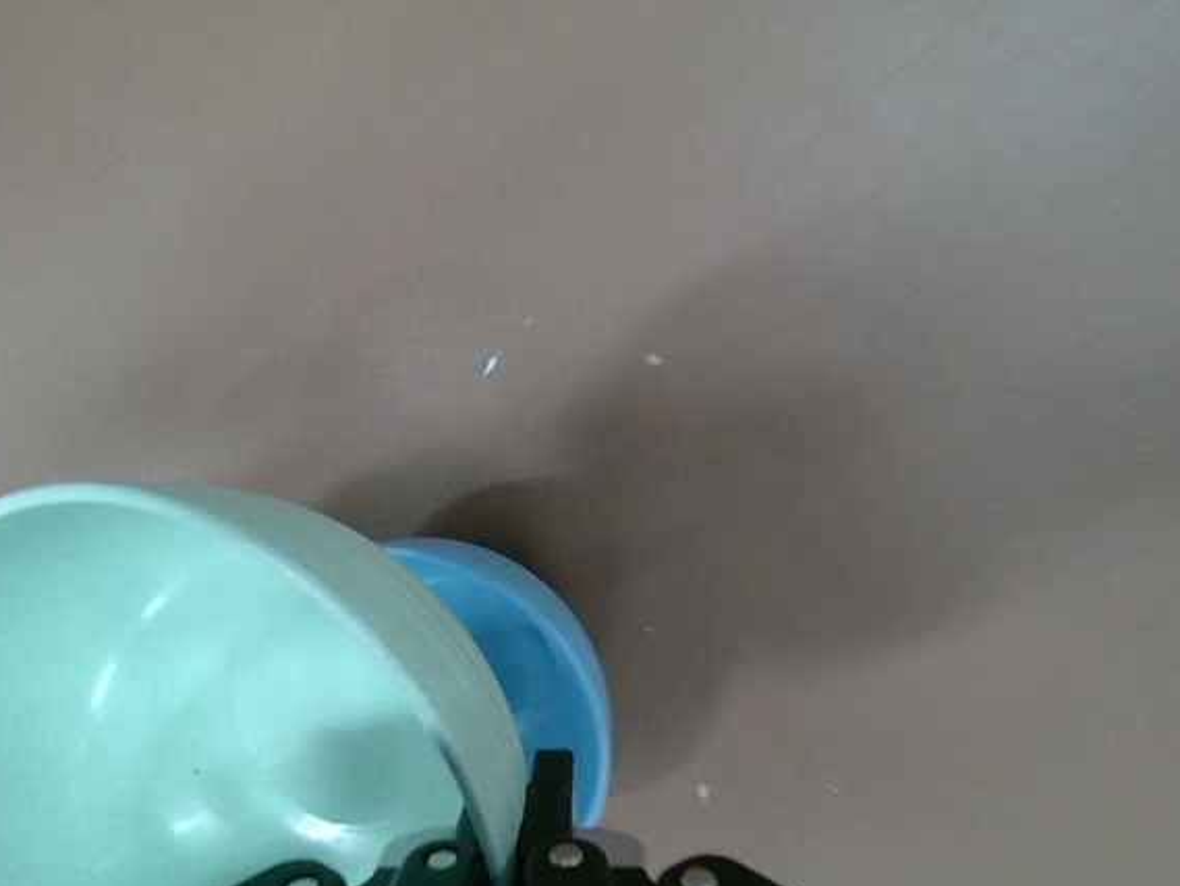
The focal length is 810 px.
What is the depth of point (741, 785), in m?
0.305
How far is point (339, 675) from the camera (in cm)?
18.7
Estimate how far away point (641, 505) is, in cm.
28.5
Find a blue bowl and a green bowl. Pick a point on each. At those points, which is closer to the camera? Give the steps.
Blue bowl: pixel (542, 656), depth ≈ 25.7 cm
Green bowl: pixel (158, 706), depth ≈ 18.1 cm
Compare the depths: 18.1 < 25.7
Closer: green bowl
